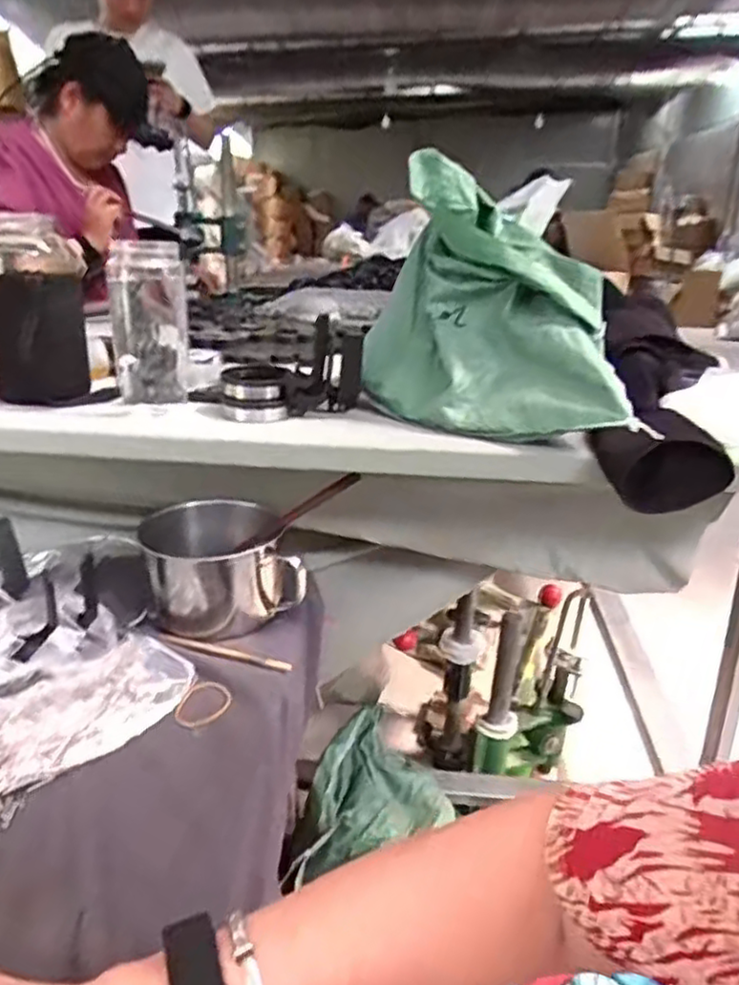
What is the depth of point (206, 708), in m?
0.55
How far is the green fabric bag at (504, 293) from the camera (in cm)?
63.9
